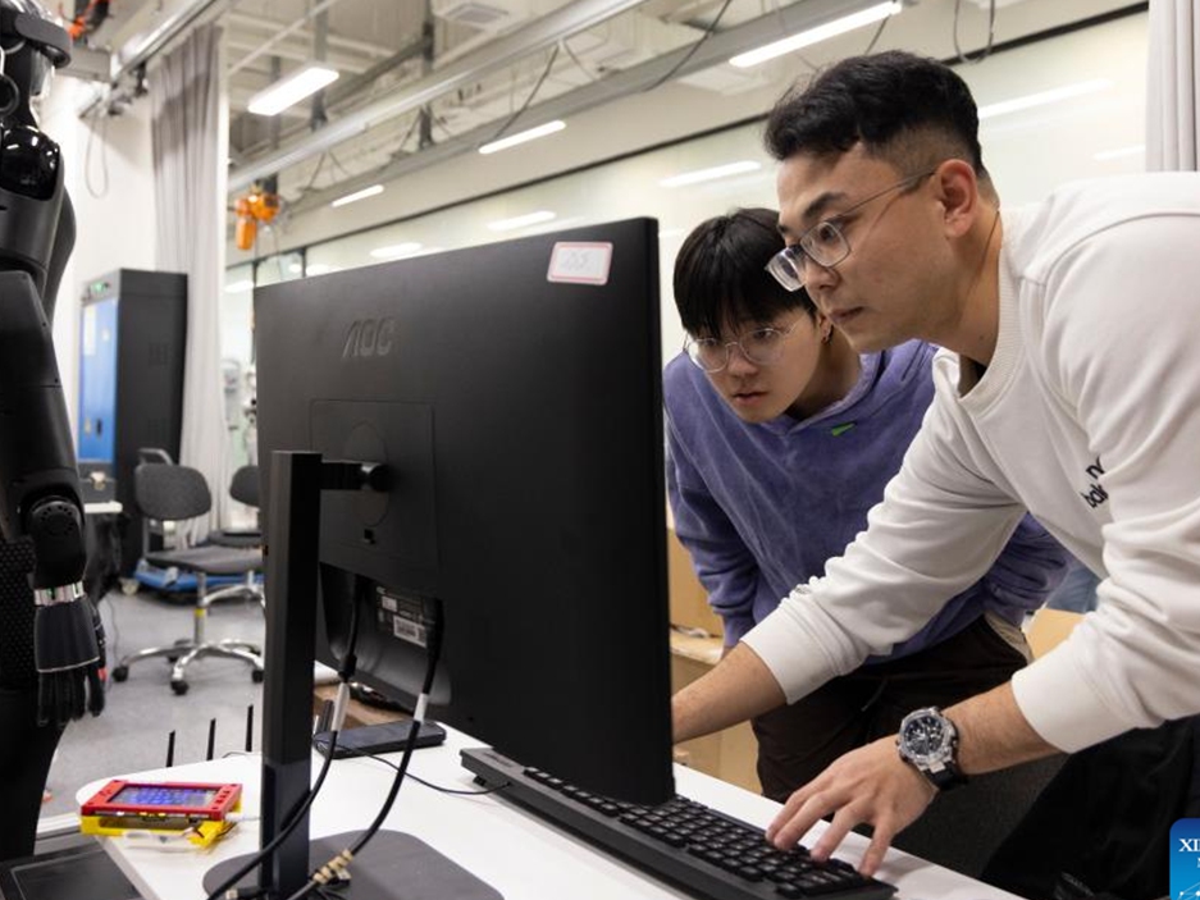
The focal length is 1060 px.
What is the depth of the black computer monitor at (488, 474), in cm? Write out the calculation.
Edge pixels: (637, 216), (637, 804)
Real span ~ 40.2 cm
Span in the image = 804 - 216 = 588 px
Distance = focal length * real span / span in the image = 1060 * 40.2 / 588 = 72.5 cm
